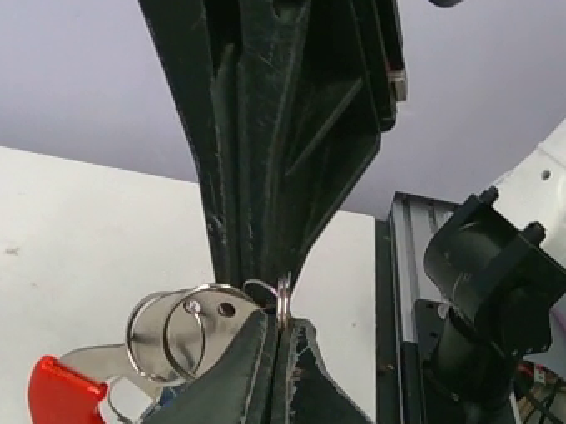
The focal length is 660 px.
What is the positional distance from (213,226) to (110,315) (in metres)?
0.368

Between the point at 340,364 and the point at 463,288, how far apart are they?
0.424ft

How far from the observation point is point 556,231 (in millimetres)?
396

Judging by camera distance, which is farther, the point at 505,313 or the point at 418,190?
the point at 418,190

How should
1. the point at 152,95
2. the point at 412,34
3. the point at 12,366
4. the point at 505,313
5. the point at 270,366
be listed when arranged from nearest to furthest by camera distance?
the point at 270,366, the point at 505,313, the point at 12,366, the point at 412,34, the point at 152,95

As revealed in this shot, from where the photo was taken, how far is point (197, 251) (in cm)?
60.7

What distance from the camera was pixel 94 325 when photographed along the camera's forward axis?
50.0cm

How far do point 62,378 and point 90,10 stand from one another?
598 mm

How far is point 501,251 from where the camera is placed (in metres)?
0.405

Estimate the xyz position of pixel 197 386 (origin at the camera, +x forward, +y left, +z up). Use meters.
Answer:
(0.098, 0.013, -0.027)

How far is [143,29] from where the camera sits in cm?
70.2

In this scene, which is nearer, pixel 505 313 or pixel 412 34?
pixel 505 313

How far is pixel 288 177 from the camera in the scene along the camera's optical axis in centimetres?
17.0

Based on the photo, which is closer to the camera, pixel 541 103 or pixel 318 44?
pixel 318 44

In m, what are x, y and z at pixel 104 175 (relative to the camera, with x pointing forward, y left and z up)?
(0.706, 0.190, 0.038)

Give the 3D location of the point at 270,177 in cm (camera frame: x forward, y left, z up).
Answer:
(16.5, 0.3, 0.8)

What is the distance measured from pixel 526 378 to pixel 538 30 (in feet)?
1.137

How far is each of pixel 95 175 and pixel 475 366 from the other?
441 mm

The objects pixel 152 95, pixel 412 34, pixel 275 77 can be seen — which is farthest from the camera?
pixel 152 95

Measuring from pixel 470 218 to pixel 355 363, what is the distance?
0.154 m

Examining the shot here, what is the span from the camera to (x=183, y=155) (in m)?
0.766

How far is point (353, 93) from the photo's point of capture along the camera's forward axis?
19.0 cm

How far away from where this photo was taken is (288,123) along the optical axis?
165mm
